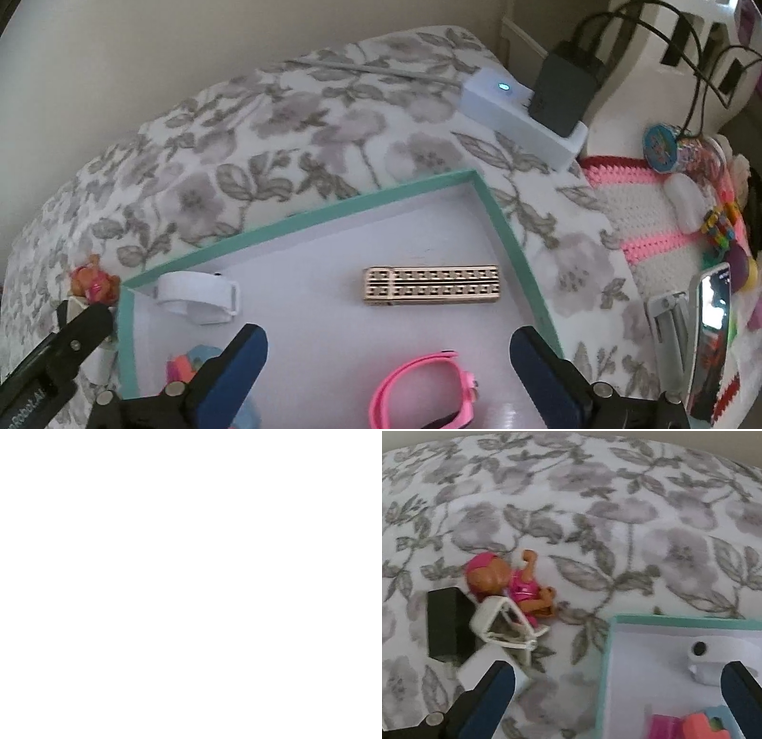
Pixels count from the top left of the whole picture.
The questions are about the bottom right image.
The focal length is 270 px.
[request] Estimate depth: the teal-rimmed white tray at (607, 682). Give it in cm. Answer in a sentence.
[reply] The estimated depth of the teal-rimmed white tray at (607, 682) from the camera is 16.4 cm.
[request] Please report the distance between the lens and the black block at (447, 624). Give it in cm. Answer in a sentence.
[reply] From the lens, the black block at (447, 624) is about 17.4 cm away.
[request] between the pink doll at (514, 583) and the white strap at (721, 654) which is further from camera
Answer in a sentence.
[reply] As for the pink doll at (514, 583) and the white strap at (721, 654), the farther away is the pink doll.
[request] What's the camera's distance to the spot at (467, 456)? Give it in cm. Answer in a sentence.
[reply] The spot at (467, 456) appears at a camera distance of 33.9 cm.
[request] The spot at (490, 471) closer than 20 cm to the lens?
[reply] No
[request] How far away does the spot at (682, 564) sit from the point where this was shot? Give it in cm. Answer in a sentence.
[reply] Looking through the camera, the spot at (682, 564) is about 22.2 cm away.
